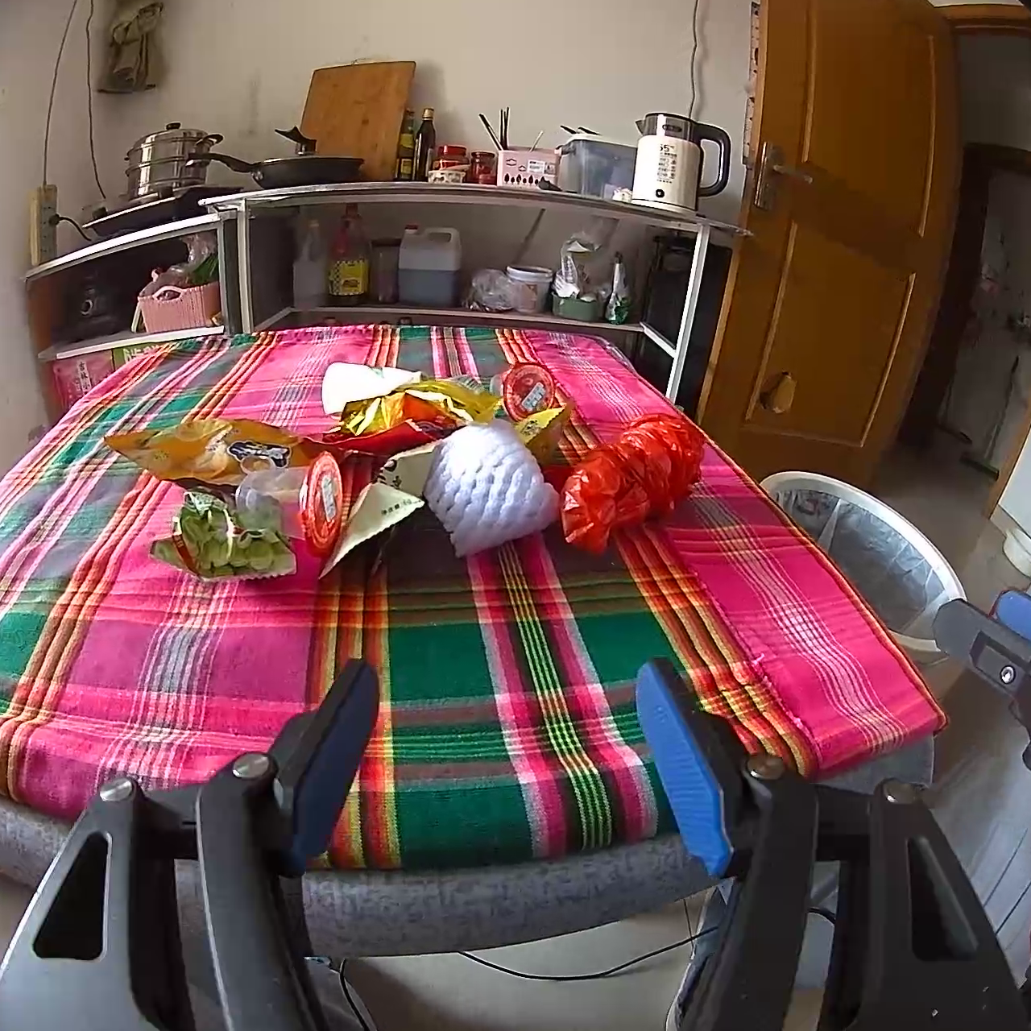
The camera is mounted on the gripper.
To drag the red round lid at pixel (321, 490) toward the middle of the image, which side of it do you hold, right or left?
Answer:
Right.
To push the pale green food packet at pixel (205, 545) away from the red plastic wrapper at pixel (631, 480), which side of the pale green food packet at pixel (205, 545) does my hand go on, right or left, from the camera's view?
Answer:
Right.
If the arm is centered on the pale green food packet at pixel (205, 545) and needs to be centered on the red plastic wrapper at pixel (631, 480), does it move right or left in the camera view?
Answer:
Right.
